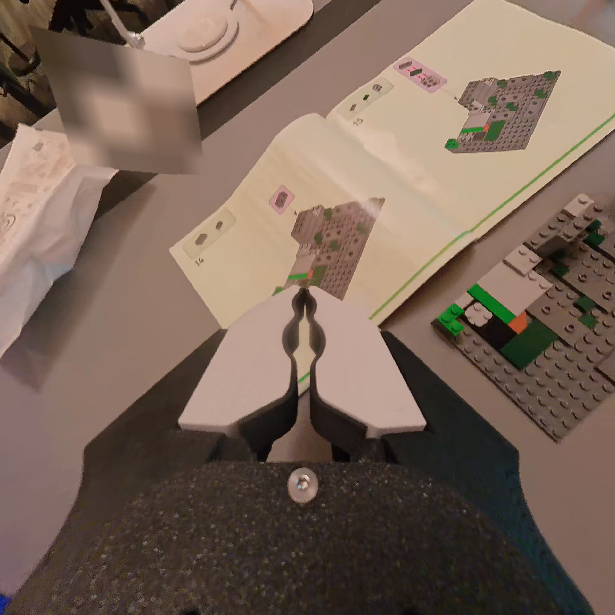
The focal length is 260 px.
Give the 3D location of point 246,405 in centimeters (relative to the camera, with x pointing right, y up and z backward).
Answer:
(-1.6, -2.6, -6.8)

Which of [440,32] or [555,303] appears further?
[440,32]

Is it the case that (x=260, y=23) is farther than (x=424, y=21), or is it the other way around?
(x=260, y=23)

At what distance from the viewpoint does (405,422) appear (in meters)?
0.065

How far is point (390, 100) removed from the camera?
235 millimetres

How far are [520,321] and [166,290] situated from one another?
27.4 centimetres

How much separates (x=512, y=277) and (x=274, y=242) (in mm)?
177

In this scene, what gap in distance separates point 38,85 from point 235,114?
235.9 centimetres

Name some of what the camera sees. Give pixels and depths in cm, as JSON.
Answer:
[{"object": "grey studded baseplate", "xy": [545, 376], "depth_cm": 16.2}, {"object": "open instruction booklet", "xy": [382, 186], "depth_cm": 19.2}]

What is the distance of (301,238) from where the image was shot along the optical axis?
20.9cm

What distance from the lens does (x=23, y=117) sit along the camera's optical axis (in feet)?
4.990

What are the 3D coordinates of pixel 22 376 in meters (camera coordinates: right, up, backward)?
(-0.260, -0.063, -0.235)

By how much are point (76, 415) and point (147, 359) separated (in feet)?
0.245

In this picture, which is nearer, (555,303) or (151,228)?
(555,303)

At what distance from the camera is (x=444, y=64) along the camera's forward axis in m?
0.236

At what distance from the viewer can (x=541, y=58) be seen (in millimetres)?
219

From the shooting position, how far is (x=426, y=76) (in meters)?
0.236

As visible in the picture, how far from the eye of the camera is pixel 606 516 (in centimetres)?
14.3
